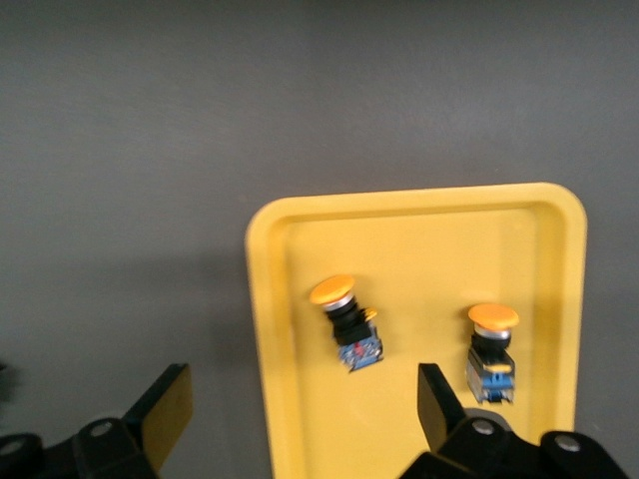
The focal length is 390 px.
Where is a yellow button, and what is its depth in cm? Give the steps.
Pixel: (333, 288)
Endpoints: (310, 301), (354, 279)
Size in pixels = √((354 − 310)² + (301 − 279)²) = 49 px
Physical size ≈ 4.1 cm
Distance from the camera = focal length × physical size ÷ size in pixels = 390 × 4.1 ÷ 49 = 32.6 cm
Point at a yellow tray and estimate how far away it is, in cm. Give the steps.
Pixel: (429, 253)
Endpoints: (257, 343), (579, 323)
Size in pixels = √((579 − 257)² + (343 − 323)²) = 323 px
Physical size ≈ 26.7 cm
Distance from the camera = focal length × physical size ÷ size in pixels = 390 × 26.7 ÷ 323 = 32.2 cm
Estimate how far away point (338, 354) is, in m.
0.326
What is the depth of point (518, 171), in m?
0.317
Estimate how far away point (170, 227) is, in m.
0.346
